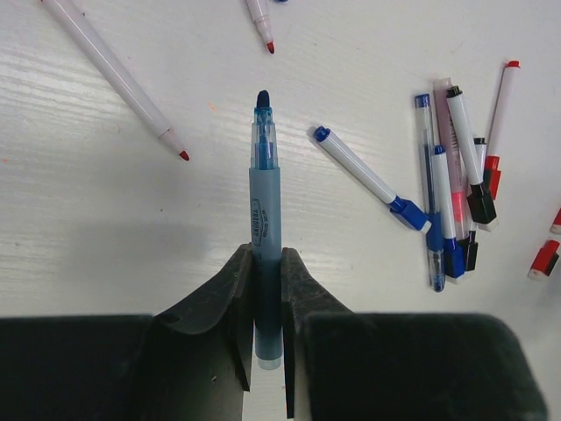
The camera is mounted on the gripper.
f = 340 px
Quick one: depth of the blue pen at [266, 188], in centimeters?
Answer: About 11.7 cm
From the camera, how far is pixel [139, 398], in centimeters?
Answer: About 3.8 cm
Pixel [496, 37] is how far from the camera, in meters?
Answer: About 0.246 m
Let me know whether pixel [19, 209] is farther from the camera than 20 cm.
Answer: No
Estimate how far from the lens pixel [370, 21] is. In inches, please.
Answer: About 8.0 in
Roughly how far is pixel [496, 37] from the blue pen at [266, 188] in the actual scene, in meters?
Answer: About 0.238 m
